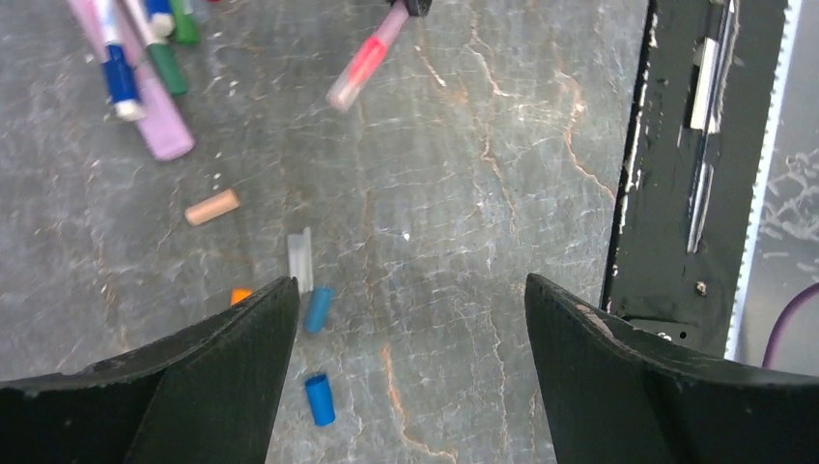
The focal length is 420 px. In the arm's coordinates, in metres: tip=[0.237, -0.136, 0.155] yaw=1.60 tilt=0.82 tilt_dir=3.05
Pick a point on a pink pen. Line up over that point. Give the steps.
Pink pen: at (166, 134)
Spot straight below the gripper: (387, 244)
Gap right in the picture ≈ -0.133 m
Gap up in the picture ≈ 0.071 m
Picture right, in the arm's axes = (cos(yaw), sin(yaw)) = (cos(1.60), sin(1.60)) = (-0.029, 1.000)
Picture up, in the arm's axes = (-sin(yaw), cos(yaw)) = (-1.000, -0.029)
Move = gap right · picture right + gap up · picture up = -0.133 · (-0.029, 1.000) + 0.071 · (-1.000, -0.029) = (-0.067, -0.135) m
New position = tip + move = (0.237, -0.136) + (-0.067, -0.135) = (0.170, -0.271) m
Distance to move = √((-0.067)² + (-0.135)²) = 0.151 m
Lined up before the move (within 0.02 m)? 0.151 ≥ 0.02, so no
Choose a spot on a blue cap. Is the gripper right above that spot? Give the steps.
Blue cap: at (317, 386)
Spot straight below the gripper: (387, 244)
Gap right in the picture ≈ -0.051 m
Gap up in the picture ≈ -0.095 m
Picture right, in the arm's axes = (cos(yaw), sin(yaw)) = (cos(1.60), sin(1.60)) = (-0.029, 1.000)
Picture up, in the arm's axes = (-sin(yaw), cos(yaw)) = (-1.000, -0.029)
Move = gap right · picture right + gap up · picture up = -0.051 · (-0.029, 1.000) + (-0.095) · (-1.000, -0.029) = (0.096, -0.048) m
New position = tip + move = (0.237, -0.136) + (0.096, -0.048) = (0.333, -0.184) m
Distance to move = √(0.096² + (-0.048)²) = 0.107 m
Lined up (within 0.02 m)? 0.107 ≥ 0.02, so no
